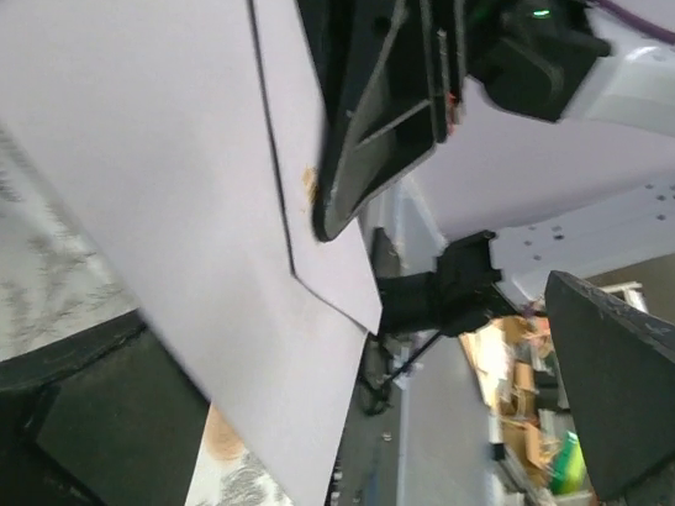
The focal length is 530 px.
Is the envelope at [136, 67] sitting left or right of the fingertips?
left
